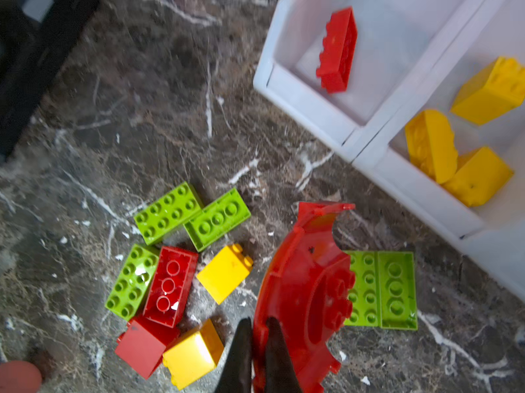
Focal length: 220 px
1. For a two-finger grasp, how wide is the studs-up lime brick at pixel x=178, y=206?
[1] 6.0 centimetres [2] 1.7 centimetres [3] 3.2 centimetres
3
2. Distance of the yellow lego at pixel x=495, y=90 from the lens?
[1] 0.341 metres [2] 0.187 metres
2
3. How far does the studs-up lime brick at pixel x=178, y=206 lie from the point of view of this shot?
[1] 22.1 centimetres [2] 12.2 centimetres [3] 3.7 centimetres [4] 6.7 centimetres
1
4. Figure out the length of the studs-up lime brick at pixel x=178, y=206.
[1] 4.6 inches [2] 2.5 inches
2
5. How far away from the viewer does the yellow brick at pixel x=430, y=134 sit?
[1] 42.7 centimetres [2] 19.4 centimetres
2
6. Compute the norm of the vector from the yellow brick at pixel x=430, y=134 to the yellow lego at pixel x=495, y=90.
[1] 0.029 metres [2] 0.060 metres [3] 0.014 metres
2
